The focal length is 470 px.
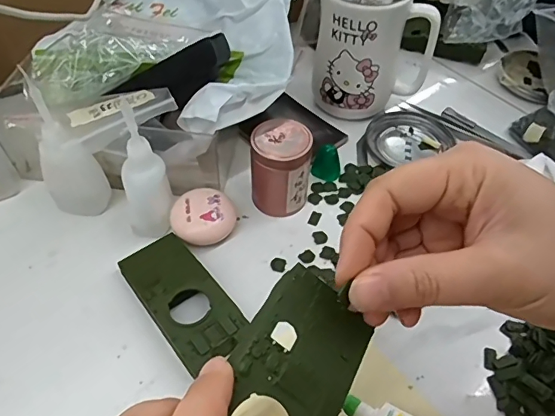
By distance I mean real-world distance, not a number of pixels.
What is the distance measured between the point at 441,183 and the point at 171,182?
23.9 centimetres

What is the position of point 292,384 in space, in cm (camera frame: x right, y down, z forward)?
(0.6, 6.8, 18.1)

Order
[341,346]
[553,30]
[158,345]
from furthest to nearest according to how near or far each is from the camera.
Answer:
[553,30] → [158,345] → [341,346]

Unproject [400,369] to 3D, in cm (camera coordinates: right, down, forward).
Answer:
(7.8, 10.2, 29.9)

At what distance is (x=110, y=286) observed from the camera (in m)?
0.330

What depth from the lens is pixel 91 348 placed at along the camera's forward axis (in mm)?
308

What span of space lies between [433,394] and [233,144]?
260mm

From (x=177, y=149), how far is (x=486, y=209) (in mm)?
231

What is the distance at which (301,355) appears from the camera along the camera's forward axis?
18.6 cm

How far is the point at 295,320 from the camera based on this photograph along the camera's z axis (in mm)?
191

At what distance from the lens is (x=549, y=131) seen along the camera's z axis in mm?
406

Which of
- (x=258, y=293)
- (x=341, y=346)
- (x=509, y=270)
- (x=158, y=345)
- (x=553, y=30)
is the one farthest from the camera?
(x=553, y=30)

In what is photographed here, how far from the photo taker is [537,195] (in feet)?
0.599

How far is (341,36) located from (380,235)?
0.253m

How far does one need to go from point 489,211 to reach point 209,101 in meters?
0.199

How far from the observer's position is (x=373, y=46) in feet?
1.282

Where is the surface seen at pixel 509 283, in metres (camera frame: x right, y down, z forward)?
(0.085, 0.028, 0.173)

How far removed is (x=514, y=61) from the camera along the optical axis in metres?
0.513

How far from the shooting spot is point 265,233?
1.203 feet

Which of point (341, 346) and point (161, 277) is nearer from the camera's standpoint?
point (341, 346)

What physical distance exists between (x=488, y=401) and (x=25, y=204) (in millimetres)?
368

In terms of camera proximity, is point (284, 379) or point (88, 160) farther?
point (88, 160)

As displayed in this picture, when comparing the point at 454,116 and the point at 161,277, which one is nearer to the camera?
the point at 161,277
